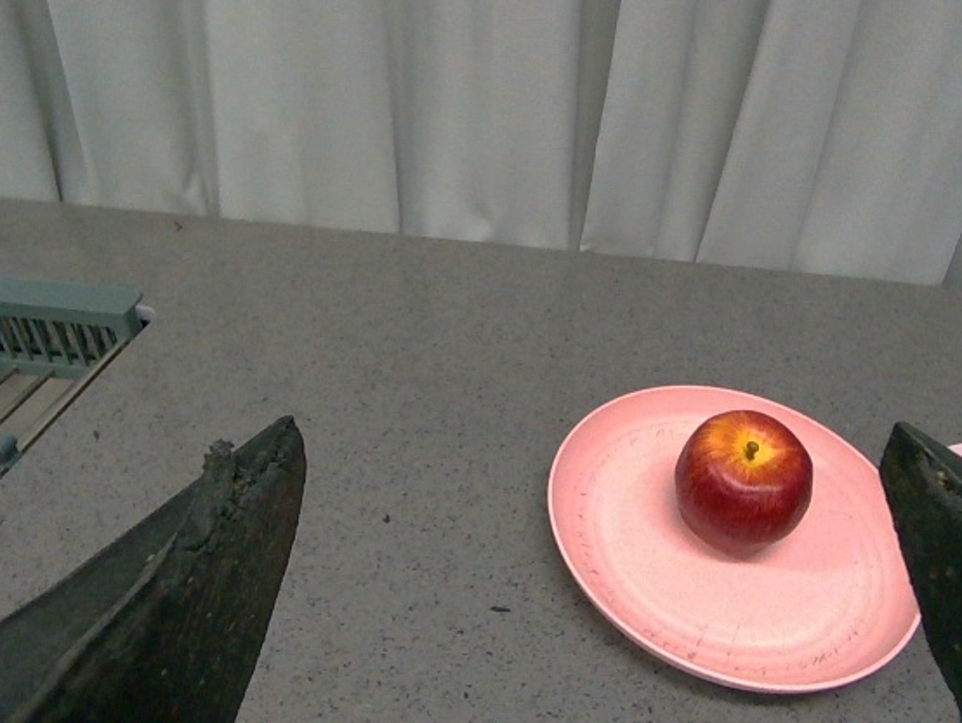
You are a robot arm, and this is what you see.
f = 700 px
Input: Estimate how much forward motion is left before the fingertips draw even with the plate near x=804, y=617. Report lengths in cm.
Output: 17.4 centimetres
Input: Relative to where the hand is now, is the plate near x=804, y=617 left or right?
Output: right
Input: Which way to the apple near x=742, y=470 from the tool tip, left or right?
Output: right
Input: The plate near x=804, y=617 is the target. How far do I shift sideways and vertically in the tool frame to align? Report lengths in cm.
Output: right by 15.0 centimetres / down by 27.7 centimetres
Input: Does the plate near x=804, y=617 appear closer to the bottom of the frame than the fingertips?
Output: yes
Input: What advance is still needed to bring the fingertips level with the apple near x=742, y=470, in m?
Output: 0.217 metres
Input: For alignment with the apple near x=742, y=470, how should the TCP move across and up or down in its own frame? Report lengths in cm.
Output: right by 11.4 centimetres / down by 20.4 centimetres
